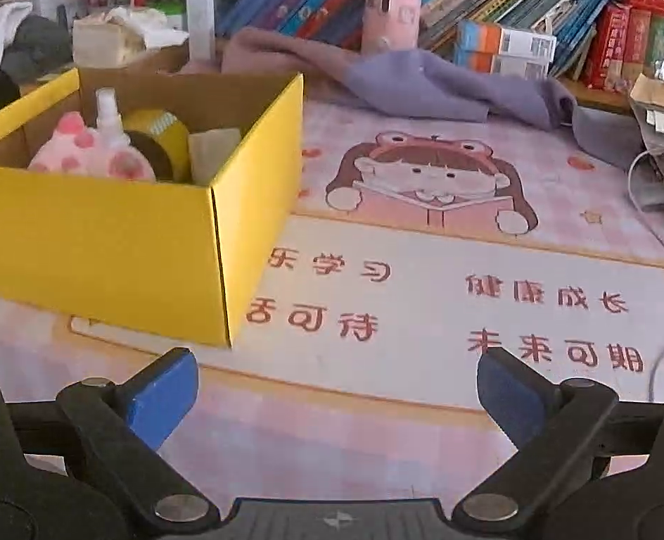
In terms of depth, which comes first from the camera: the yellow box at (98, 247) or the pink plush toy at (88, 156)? yellow box
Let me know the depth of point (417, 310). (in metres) 0.375
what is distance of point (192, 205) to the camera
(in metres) 0.270
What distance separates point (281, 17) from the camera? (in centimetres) 79.8
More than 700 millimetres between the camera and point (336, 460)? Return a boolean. False
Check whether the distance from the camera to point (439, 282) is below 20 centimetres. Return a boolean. False
